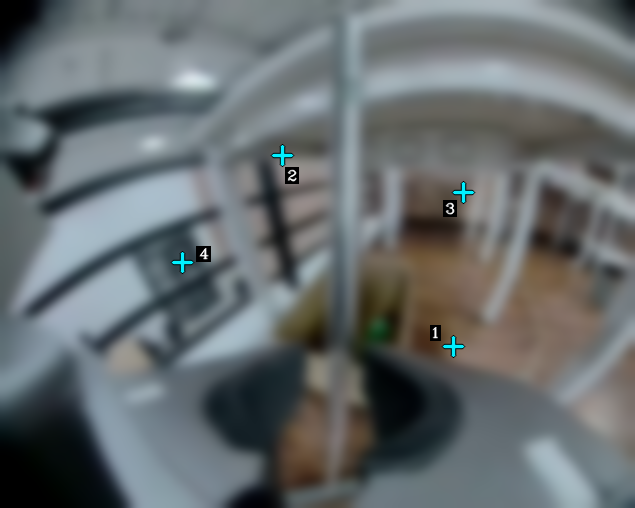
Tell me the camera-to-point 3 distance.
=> The z-distance from the camera to point 3 is 127.3cm.
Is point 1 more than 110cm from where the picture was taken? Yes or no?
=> No.
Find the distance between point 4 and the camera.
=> Along the camera's viewing axis, point 4 is 487.0cm out.
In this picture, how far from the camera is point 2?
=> From the viewpoint of this photo, point 2 is 44.0cm away.
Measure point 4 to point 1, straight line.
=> The Euclidean distance from point 4 to point 1 measures 656.2cm.
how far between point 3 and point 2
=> The Euclidean distance from point 3 to point 2 measures 173.8cm.
